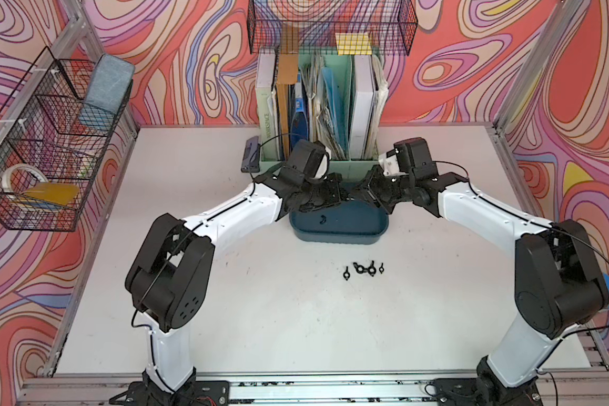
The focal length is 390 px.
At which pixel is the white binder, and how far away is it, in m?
(363, 91), 0.937 m
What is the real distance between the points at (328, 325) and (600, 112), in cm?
76.3
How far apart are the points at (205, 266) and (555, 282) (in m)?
0.437
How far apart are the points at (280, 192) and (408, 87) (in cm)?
68.4
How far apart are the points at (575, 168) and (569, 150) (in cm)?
5.0
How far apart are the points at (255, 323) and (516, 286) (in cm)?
55.0
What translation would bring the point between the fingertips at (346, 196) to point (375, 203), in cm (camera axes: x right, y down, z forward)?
5.6, 1.2, -5.3
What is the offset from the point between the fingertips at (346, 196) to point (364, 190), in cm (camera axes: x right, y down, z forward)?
2.6, -2.0, -8.5
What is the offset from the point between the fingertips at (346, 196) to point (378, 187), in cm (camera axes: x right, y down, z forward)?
5.8, -2.6, -8.0
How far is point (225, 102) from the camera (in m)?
1.196
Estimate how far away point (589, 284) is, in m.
0.491
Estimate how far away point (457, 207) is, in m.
0.627
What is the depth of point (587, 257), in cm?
49.1
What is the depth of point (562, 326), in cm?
47.9
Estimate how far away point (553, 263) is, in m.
0.480
